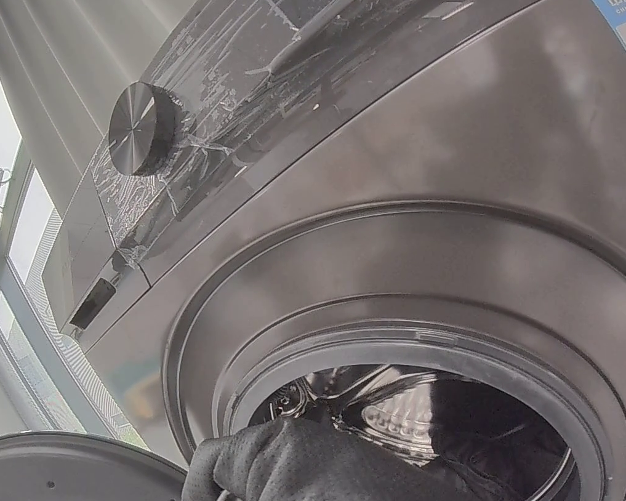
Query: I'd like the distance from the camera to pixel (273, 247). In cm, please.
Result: 18.4 centimetres
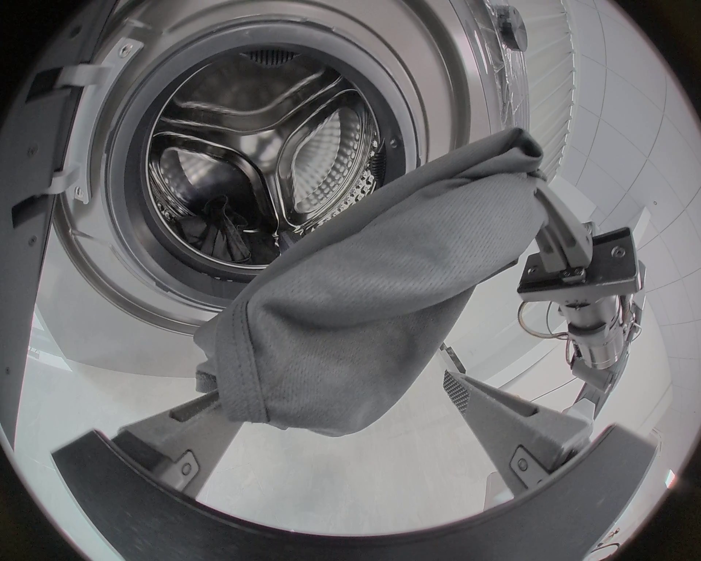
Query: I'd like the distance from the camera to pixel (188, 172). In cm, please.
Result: 29.3 centimetres
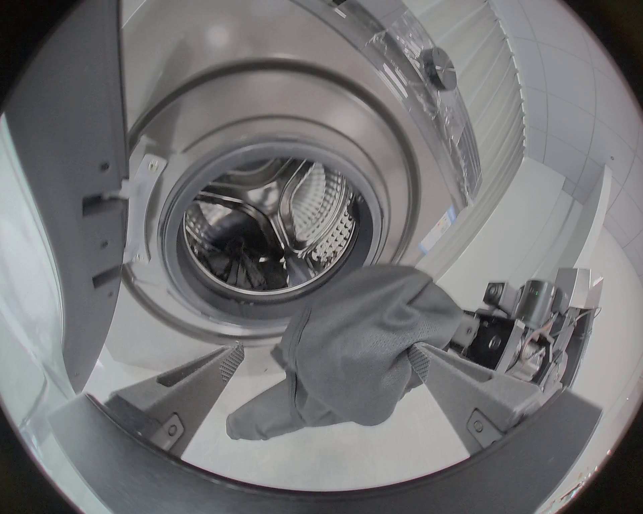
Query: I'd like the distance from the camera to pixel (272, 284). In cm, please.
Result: 46.2 centimetres
